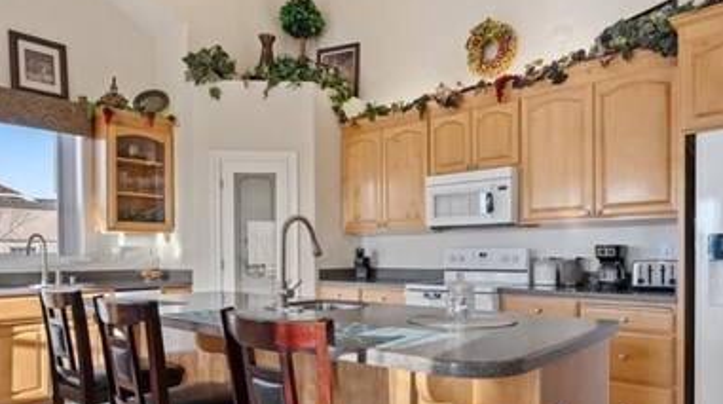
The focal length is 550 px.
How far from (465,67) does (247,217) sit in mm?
2313

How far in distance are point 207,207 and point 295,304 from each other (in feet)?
8.15

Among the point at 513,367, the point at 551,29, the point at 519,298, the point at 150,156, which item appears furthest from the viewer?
the point at 150,156

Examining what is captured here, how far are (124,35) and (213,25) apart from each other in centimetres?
83

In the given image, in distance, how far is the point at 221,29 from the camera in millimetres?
5431

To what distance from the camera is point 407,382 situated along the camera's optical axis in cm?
170

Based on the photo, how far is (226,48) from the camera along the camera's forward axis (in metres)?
5.44

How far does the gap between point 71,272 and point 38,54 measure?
6.07 ft

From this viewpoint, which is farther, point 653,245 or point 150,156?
point 150,156

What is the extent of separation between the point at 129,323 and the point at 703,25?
3.11 m

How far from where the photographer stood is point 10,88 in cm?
459

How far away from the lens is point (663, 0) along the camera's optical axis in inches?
148

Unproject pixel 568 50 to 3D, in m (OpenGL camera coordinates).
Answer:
(1.54, 1.11, -4.16)

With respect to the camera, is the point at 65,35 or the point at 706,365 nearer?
the point at 706,365

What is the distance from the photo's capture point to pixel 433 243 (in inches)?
192

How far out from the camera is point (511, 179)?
399cm

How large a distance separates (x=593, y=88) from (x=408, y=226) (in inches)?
71.3

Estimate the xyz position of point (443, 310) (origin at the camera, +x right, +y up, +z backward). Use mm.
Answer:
(361, -480, -2369)

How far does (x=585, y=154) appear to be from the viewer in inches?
145

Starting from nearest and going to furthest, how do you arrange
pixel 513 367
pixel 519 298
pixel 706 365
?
pixel 513 367 < pixel 706 365 < pixel 519 298

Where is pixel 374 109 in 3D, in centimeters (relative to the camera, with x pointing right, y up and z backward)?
(12, 80, -496)

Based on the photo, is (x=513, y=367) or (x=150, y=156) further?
(x=150, y=156)

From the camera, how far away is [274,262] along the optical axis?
4.93m
